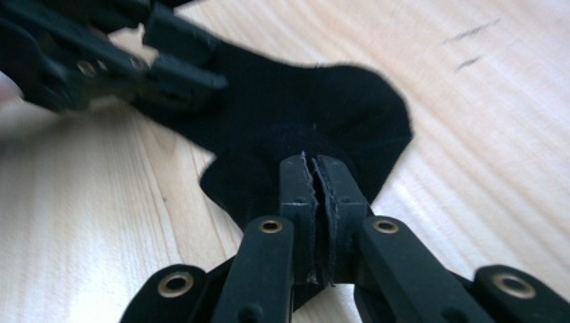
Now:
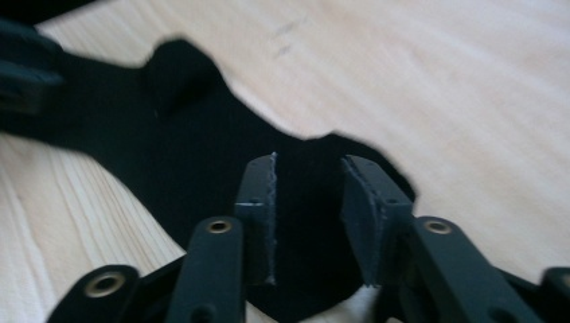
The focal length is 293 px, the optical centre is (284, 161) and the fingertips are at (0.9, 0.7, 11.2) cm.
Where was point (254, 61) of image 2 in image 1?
[431, 73]
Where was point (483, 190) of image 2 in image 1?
out of view
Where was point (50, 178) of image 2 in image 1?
[193, 180]
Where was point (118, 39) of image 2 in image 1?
[263, 26]
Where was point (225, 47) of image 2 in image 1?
[390, 52]
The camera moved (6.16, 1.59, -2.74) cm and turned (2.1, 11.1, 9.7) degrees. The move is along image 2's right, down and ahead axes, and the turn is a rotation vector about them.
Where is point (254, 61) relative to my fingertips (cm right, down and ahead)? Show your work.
Match in image 1: (431, 73)
Lens distortion: small
Without the rotation = (431, 73) rotated by (-2.1, -11.1, -9.7) degrees = (350, 73)
Shift in x = 350 − 254 = 96 px
Pixels from centre = 350 − 284 = 66 px
Depth = (focal length × move right − pixels from centre × move ahead) / shift = (293 × 6.16 − 66 × (-2.74)) / 96 = (1804.88 − (-180.84)) / 96 = 1985.72 / 96 = 20.7 cm
Right of the camera = (x − centre x) × depth / focal length = (254 − 284) × 20.7 / 293 = -2.1 cm
Down from the camera = (y − centre y) × depth / focal length = (61 − 161) × 20.7 / 293 = -7.1 cm
From the fingertips = (right, down, depth) − fingertips = (-2.1, -7.1, 20.7) − (0.9, 0.7, 11.2) = (-3.0, -7.8, 9.5) cm
Between the fingers? no
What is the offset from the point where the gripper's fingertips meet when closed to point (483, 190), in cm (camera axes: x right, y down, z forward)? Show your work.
Match in image 1: out of view, so can't triangulate
Depth by eye ≈ 14.4 cm
Right of the camera = (x − centre x) × depth / focal length = (483 − 284) × 14.4 / 293 = 9.8 cm
Down from the camera = (y − centre y) × depth / focal length = (190 − 161) × 14.4 / 293 = 1.4 cm
From the fingertips = (right, down, depth) − fingertips = (9.8, 1.4, 14.4) − (0.9, 0.7, 11.2) = (8.9, 0.7, 3.2) cm
Between the fingers? no
